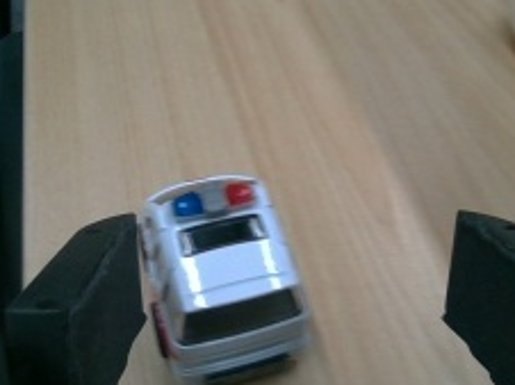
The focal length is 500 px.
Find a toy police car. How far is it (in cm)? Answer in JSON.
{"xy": [231, 315], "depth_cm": 11.5}
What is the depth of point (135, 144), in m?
0.188
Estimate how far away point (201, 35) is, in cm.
23.0
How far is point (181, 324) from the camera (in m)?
0.115
